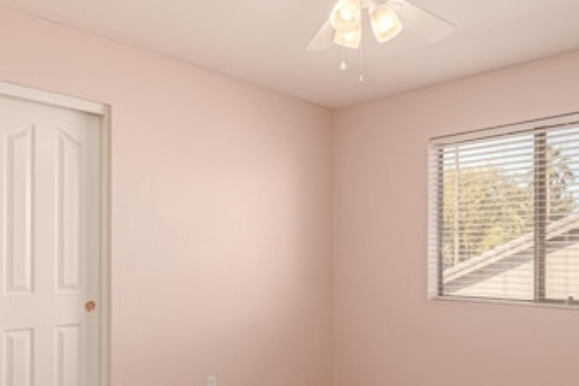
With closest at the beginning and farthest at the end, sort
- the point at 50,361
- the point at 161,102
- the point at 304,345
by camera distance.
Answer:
the point at 50,361 < the point at 161,102 < the point at 304,345

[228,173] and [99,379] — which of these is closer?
[99,379]

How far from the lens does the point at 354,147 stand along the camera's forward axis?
182 inches

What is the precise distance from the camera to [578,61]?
335cm

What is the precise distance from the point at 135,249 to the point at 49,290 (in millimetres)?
542

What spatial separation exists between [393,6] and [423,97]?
1916mm

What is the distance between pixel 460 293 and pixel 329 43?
85.9 inches

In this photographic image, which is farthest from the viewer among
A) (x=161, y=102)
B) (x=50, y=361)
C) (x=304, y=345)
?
(x=304, y=345)

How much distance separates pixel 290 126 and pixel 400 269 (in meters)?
1.45

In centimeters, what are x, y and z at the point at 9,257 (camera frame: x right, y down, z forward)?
(-151, 36, 298)

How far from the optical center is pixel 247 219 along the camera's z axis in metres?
4.06

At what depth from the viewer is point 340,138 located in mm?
4742

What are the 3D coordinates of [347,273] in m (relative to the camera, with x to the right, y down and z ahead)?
(0.50, 0.70, 4.57)

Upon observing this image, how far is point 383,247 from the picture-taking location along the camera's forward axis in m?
4.31

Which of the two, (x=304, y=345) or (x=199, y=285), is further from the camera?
(x=304, y=345)

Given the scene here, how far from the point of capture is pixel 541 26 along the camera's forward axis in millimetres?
3035

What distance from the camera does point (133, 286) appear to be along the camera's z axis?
335 centimetres

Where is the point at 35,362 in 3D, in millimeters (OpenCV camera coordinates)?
(-1420, 959, 3007)

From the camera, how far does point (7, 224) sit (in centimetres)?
298

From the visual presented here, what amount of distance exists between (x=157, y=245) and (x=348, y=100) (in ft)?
6.60

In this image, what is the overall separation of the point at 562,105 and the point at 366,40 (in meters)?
1.31

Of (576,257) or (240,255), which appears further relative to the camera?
(240,255)

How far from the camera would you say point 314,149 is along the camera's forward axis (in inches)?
183
